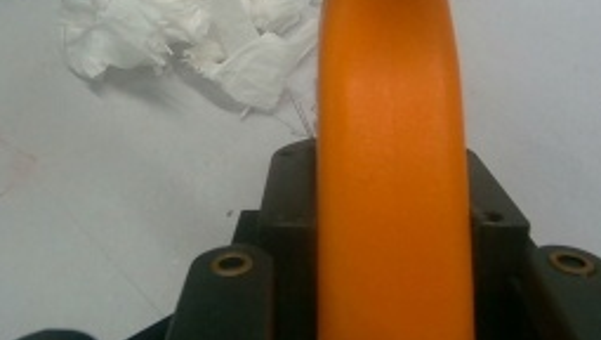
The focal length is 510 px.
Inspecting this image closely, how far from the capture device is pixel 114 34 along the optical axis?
24.6 cm

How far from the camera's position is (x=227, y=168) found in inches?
8.94

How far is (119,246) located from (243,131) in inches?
2.88

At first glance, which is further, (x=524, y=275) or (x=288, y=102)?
(x=288, y=102)

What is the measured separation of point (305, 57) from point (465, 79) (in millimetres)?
78

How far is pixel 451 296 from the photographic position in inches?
2.75

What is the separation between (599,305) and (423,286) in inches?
0.86

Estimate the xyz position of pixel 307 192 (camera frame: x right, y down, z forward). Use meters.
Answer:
(0.001, 0.004, 0.088)

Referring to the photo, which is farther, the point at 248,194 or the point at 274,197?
the point at 248,194

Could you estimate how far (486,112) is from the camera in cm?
21.8

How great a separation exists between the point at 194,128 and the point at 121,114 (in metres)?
0.04

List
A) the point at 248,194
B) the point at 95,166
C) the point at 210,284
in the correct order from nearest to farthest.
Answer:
the point at 210,284
the point at 248,194
the point at 95,166

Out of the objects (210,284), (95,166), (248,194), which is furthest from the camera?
(95,166)

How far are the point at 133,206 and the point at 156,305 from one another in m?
0.05

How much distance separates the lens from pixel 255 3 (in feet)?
0.86

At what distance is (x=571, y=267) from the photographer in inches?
2.77

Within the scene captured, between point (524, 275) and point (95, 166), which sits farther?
point (95, 166)

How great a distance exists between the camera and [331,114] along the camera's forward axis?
78mm

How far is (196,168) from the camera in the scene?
23.0 centimetres

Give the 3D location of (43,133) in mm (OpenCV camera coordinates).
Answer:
(-130, -19, 264)

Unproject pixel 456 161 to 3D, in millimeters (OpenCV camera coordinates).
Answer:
(23, -1, 74)

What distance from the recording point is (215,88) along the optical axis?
10.10 inches

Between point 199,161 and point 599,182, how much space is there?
6.51 inches
